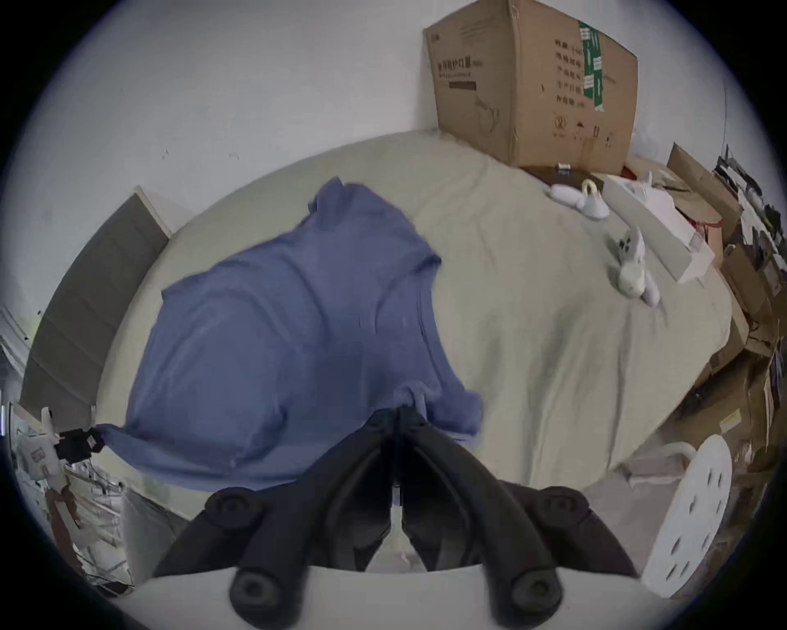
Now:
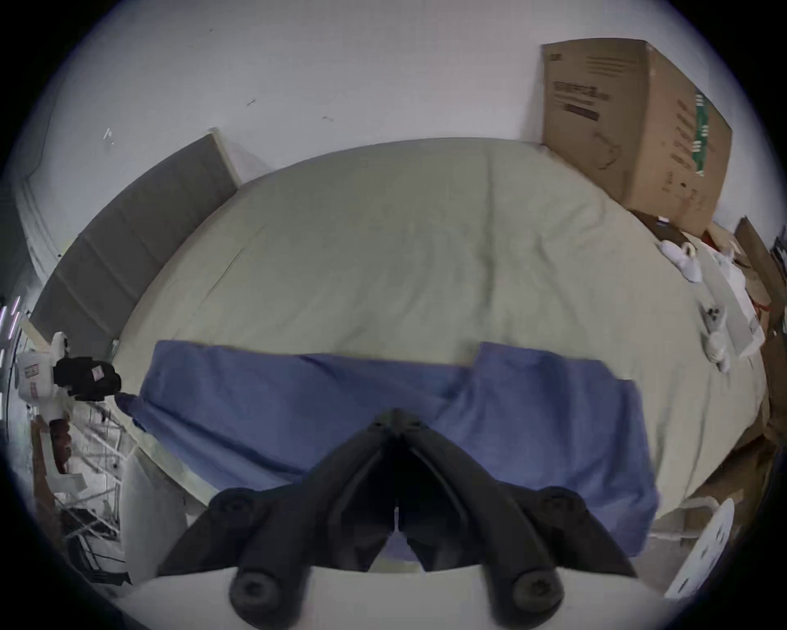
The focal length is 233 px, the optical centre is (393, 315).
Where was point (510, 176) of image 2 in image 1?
[387, 171]
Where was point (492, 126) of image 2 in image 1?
[387, 122]
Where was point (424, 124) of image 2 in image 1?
[322, 137]
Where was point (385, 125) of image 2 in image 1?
[286, 147]
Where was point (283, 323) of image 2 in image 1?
[199, 354]
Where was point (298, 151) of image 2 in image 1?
[216, 191]
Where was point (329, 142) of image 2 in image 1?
[241, 175]
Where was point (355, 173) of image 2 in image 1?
[256, 205]
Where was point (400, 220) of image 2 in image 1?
[278, 246]
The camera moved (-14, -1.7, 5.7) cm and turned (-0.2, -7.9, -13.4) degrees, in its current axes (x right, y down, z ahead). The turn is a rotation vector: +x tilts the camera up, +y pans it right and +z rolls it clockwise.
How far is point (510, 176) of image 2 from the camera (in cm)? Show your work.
In image 1: (387, 171)
Lens distortion: too large to triangulate
Estimated depth ≈ 45.0 cm
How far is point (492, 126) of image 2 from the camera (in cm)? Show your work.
In image 1: (387, 122)
Lens distortion: too large to triangulate
Estimated depth ≈ 70.5 cm
